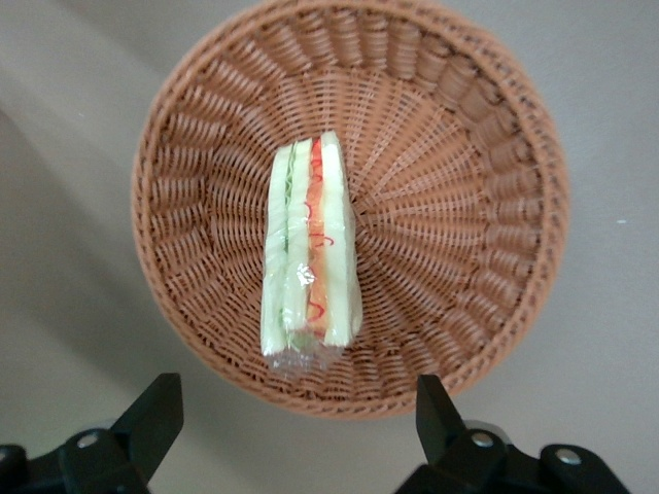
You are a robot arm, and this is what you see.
Question: Tell me the distance from the camera to pixel [447, 380]. Use a full sentence.
Answer: Judging by eye, pixel [447, 380] is 0.282 m from the camera.

Question: At which pixel can you see the round reddish-brown wicker basket, and how far away, in m?
Answer: [485, 196], 0.290 m

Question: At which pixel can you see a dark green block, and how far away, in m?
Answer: I don't see any dark green block in this image.

